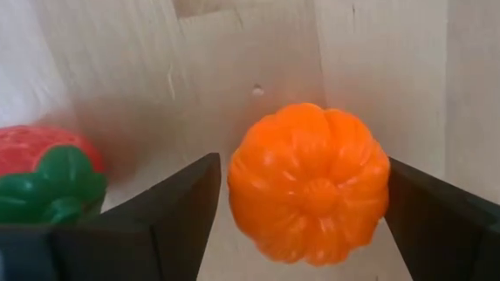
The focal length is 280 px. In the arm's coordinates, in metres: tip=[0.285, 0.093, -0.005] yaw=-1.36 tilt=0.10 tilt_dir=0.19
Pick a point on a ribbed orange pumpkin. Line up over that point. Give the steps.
Ribbed orange pumpkin: pixel (307, 181)
Spot straight below the gripper: (301, 170)
Offset right in the picture ≈ 0.000 m
Offset up in the picture ≈ 0.007 m, ignoring height (the point only appears below the landing spot because of the viewpoint)
Picture right, in the arm's axes = (cos(yaw), sin(yaw)) = (cos(-1.36), sin(-1.36)) = (0.209, -0.978)
Picture up, in the arm's axes = (-sin(yaw), cos(yaw)) = (0.978, 0.209)
Move = offset right × picture right + offset up × picture up = 0.000 × (0.209, -0.978) + 0.007 × (0.978, 0.209) = (0.007, 0.001) m
Target = tip + move = (0.285, 0.093) + (0.007, 0.001) = (0.292, 0.094) m
Distance to move = √(0.007² + 0.001²) = 0.007 m
Lined up before the move (within 0.02 m)? 0.007 < 0.02, so yes
